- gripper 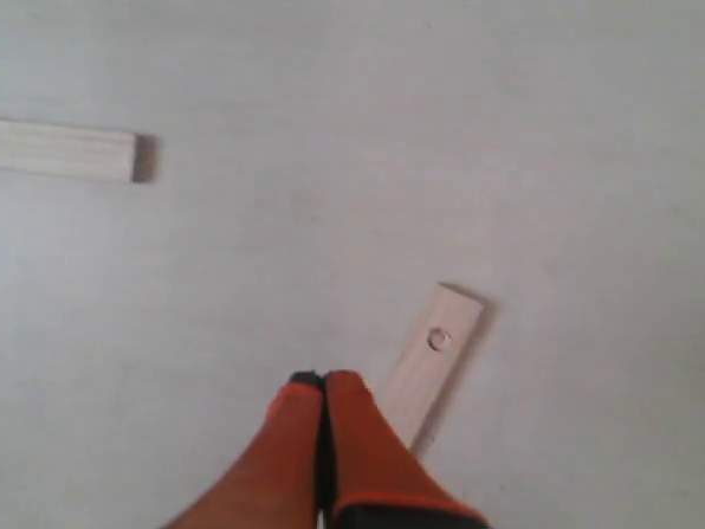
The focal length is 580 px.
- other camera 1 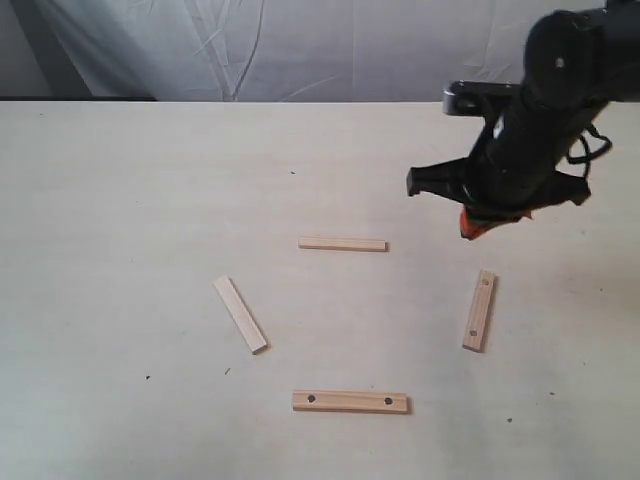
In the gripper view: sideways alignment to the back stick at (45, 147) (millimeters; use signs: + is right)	-101
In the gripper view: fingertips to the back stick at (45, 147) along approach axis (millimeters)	113
